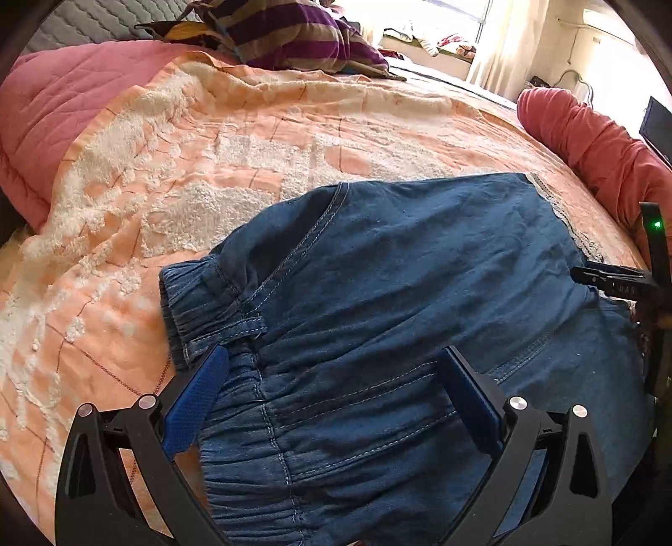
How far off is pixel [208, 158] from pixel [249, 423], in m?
It's about 0.24 m.

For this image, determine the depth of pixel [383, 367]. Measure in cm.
The depth is 11 cm.

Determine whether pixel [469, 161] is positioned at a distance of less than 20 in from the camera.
yes

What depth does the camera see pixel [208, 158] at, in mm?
Maybe 221 mm.

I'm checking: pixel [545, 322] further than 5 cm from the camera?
yes

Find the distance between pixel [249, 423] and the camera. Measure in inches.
It's 3 in away.

